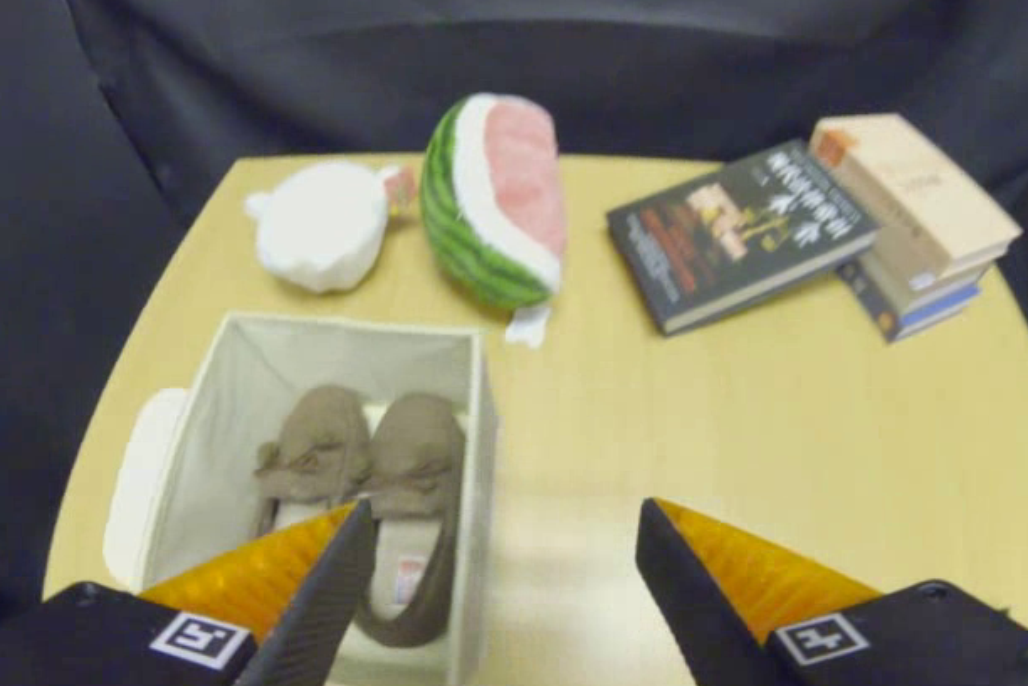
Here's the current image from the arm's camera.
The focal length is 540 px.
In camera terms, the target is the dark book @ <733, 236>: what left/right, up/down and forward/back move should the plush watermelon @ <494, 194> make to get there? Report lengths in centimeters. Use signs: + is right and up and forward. [24.6, -4.0, 3.4]
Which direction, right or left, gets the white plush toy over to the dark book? right
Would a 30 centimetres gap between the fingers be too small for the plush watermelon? No
